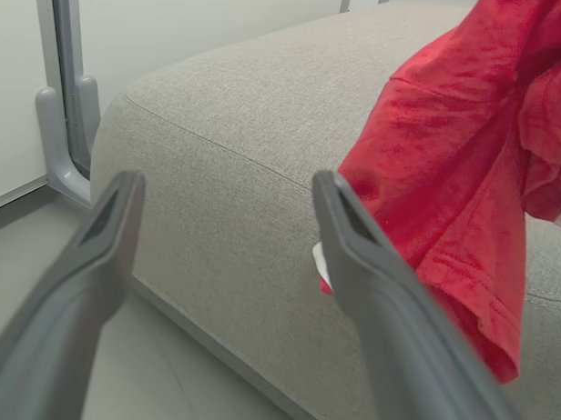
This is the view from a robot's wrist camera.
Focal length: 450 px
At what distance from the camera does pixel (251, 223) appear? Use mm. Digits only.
399
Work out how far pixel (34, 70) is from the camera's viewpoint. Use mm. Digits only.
635
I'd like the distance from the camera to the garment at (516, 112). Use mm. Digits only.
190
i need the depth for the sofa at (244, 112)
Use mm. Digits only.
441
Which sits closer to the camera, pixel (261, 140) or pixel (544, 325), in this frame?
pixel (544, 325)
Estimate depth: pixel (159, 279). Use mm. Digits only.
521
